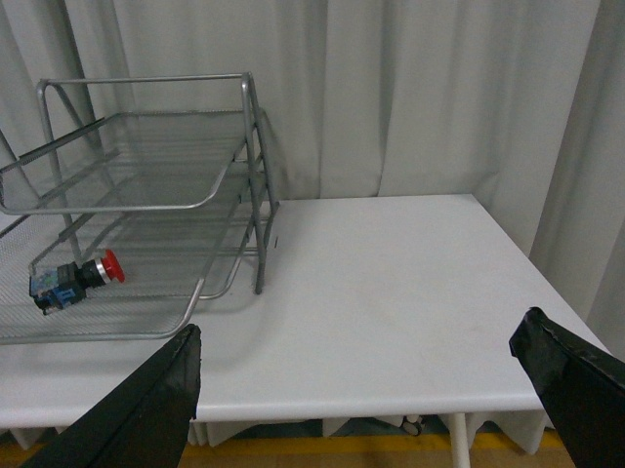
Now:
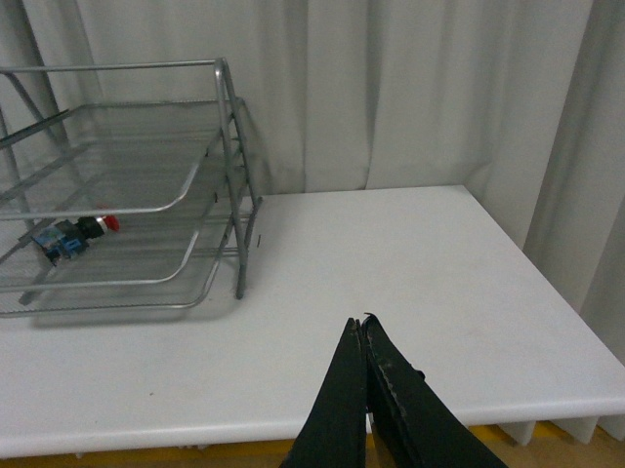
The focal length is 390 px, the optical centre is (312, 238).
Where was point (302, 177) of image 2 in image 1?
[317, 184]
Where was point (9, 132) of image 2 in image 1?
[54, 137]
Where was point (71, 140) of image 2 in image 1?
[105, 146]
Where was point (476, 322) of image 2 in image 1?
[479, 319]
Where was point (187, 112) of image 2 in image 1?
[213, 121]
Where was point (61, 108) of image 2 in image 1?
[97, 116]
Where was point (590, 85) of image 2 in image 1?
[594, 99]
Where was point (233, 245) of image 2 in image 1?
[253, 245]
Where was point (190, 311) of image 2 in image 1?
[213, 303]
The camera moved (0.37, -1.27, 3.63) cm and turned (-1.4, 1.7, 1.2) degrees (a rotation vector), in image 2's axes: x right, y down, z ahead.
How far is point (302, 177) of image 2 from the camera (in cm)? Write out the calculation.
Same point in image 1: (317, 184)
Lens distortion: small
Corrected for the turn = (317, 184) rotated by (1.4, -1.7, -1.2) degrees = (304, 174)
Disparity in y = 174 - 177 = -3 px, too small to triangulate
Depth by eye ≈ 70.8 cm
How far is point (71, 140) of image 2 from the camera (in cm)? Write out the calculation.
Same point in image 1: (105, 146)
Lens distortion: small
Corrected for the turn = (105, 146) rotated by (1.4, -1.7, -1.2) degrees = (87, 139)
Disparity in x = 87 - 71 = 16 px
Pixels from centre = 87 - 312 = -225 px
Depth = (focal length * move right - pixels from centre * move ahead) / disparity = (390 * 0.37 - (-225) * 3.63) / 16 = (144.3 - (-816.75)) / 16 = 961.05 / 16 = 60.1 cm
